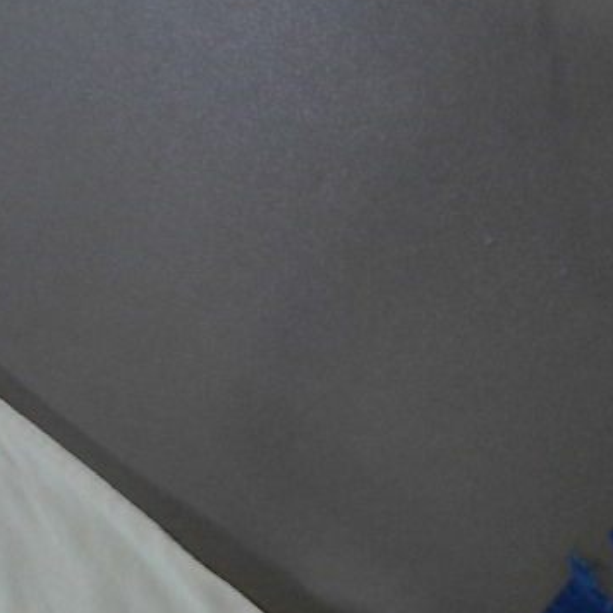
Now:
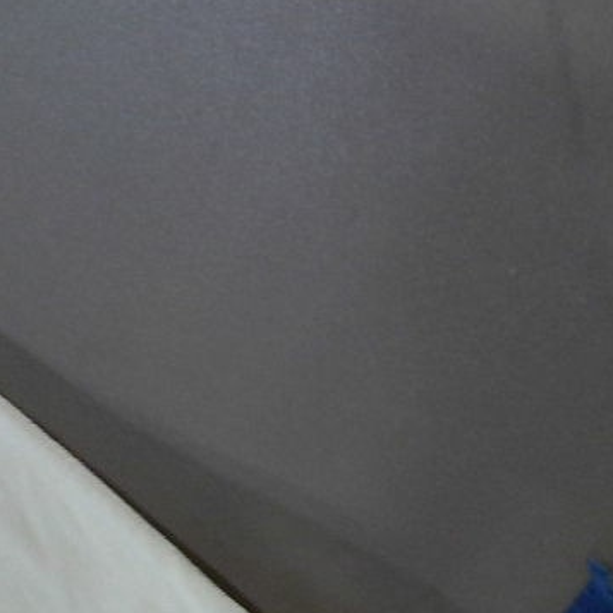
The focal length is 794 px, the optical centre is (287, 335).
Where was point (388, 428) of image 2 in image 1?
[354, 410]
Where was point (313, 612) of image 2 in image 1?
[271, 609]
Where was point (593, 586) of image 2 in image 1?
[574, 584]
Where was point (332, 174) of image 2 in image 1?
[296, 135]
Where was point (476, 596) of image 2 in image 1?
[446, 594]
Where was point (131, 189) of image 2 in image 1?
[83, 153]
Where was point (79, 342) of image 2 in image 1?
[27, 318]
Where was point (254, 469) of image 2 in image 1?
[210, 455]
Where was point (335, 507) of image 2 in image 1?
[296, 496]
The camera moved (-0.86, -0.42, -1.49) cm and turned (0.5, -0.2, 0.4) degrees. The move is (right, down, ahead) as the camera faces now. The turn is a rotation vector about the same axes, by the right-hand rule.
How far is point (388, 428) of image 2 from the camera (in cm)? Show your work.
Same point in image 1: (354, 410)
Lens distortion: small
Without the rotation = (354, 410) rotated by (-0.5, 0.2, -0.4) degrees = (357, 417)
Parallax in x = 357 - 388 = -31 px
Pixels from centre = 357 - 287 = 70 px
Depth = (focal length * move right - pixels from centre * move ahead) / parallax = (794 * (-0.86) - 70 * (-1.49)) / (-31) = (-682.84 - (-104.3)) / (-31) = -578.54 / (-31) = 18.7 cm
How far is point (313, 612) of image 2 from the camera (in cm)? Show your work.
Same point in image 1: (271, 609)
Lens distortion: small
Without the rotation = (271, 609) rotated by (-0.5, 0.2, -0.4) degrees = (276, 617)
Parallax in x = 276 - 313 = -37 px
Pixels from centre = 276 - 287 = -11 px
Depth = (focal length * move right - pixels from centre * move ahead) / parallax = (794 * (-0.86) - (-11) * (-1.49)) / (-37) = (-682.84 - 16.39) / (-37) = -699.23 / (-37) = 18.9 cm
